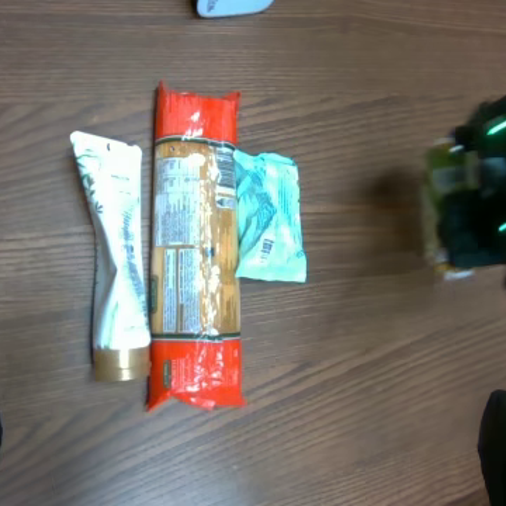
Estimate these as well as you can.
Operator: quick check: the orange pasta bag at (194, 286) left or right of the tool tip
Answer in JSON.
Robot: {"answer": "left"}
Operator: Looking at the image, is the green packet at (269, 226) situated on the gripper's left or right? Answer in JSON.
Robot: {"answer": "right"}
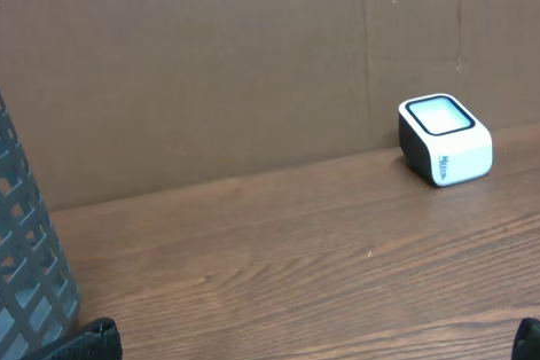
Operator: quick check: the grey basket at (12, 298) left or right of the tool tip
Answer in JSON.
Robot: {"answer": "left"}
